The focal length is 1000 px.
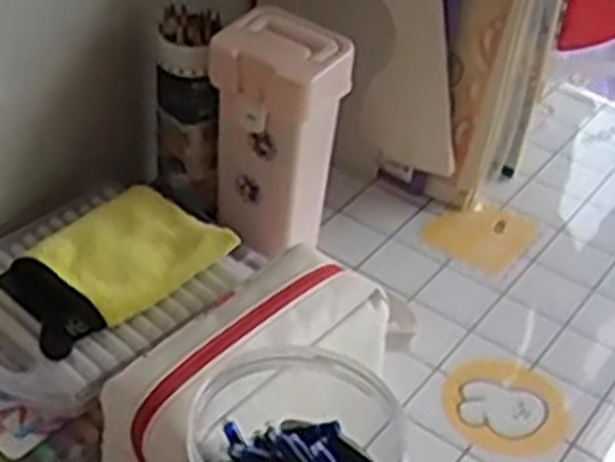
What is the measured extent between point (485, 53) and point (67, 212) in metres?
0.327

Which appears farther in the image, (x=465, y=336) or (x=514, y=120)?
(x=514, y=120)

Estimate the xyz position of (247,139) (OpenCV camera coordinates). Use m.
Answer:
(-0.041, -0.063, 0.684)

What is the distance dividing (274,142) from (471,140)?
0.201 m

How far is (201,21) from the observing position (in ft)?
2.259

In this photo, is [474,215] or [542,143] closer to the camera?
[474,215]

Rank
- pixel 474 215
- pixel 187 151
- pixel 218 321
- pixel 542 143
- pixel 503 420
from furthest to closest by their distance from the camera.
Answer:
1. pixel 542 143
2. pixel 474 215
3. pixel 187 151
4. pixel 503 420
5. pixel 218 321

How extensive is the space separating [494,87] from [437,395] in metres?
0.249

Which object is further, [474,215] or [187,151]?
[474,215]

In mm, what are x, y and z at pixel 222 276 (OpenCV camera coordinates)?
(-57, 30, 662)

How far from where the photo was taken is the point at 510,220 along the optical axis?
0.827 meters

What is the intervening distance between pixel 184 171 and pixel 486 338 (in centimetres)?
25.2

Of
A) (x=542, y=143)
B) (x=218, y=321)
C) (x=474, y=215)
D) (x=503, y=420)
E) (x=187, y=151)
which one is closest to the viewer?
(x=218, y=321)

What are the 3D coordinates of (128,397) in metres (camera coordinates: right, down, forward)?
(-0.097, 0.090, 0.534)

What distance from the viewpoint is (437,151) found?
2.641 feet

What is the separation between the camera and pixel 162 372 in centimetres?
54.8

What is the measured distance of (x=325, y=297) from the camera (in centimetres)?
60.5

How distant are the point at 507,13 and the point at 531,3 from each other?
0.058 feet

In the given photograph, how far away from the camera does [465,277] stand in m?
0.768

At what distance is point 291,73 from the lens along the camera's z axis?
63.3 centimetres

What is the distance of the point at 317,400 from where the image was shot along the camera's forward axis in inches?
22.08

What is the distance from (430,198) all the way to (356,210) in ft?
0.220

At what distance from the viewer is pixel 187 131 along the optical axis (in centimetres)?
72.6
